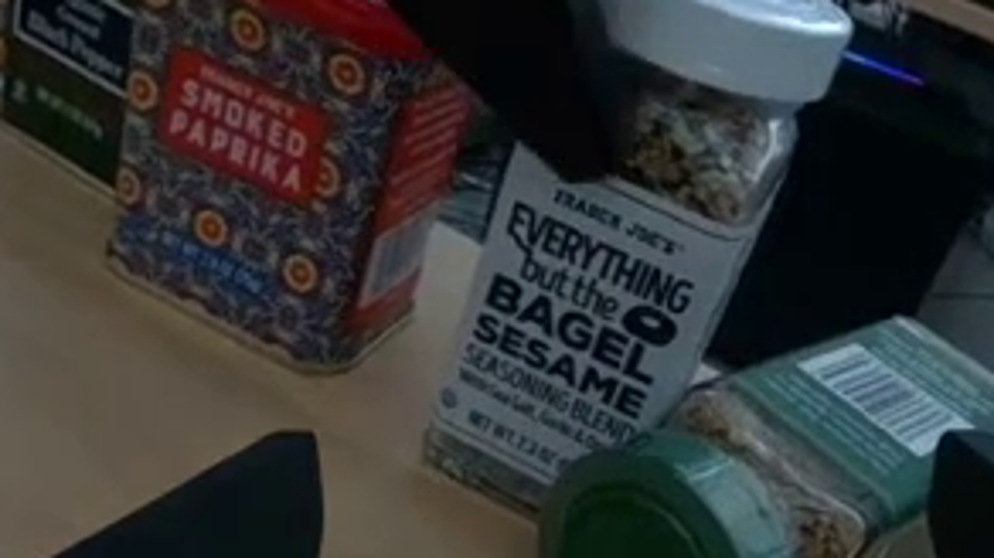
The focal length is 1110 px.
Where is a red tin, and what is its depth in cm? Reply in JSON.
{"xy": [257, 127], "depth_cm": 22.4}
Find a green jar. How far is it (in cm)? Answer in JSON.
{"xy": [764, 515], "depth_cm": 17.7}
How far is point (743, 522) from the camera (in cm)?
17.3
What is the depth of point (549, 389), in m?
0.210
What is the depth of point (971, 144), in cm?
186.1
